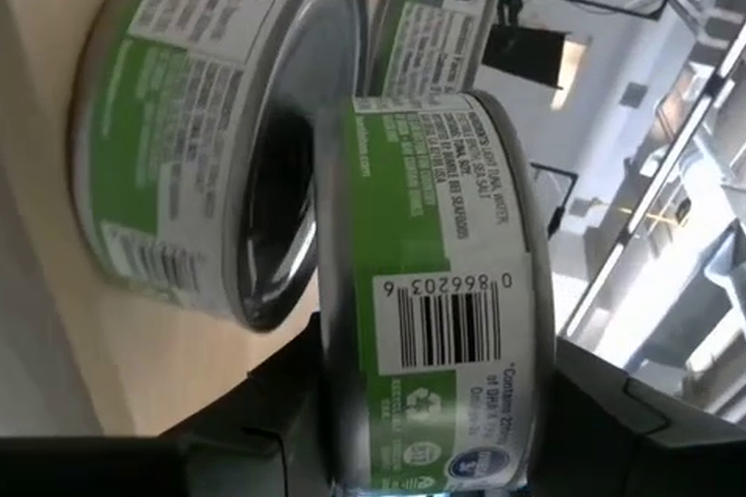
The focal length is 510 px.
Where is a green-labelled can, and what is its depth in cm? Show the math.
Position in the image: (435, 271)
Edge pixels: (321, 300), (551, 285)
Apparent size = sqrt((551 - 321)^2 + (300 - 285)^2) = 230 px
Physical size ≈ 3.4 cm
Distance from the camera = focal length * physical size / apparent size = 510 * 3.4 / 230 = 7.5 cm
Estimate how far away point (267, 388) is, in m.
0.071
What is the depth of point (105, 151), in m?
0.085
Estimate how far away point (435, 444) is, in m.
0.077
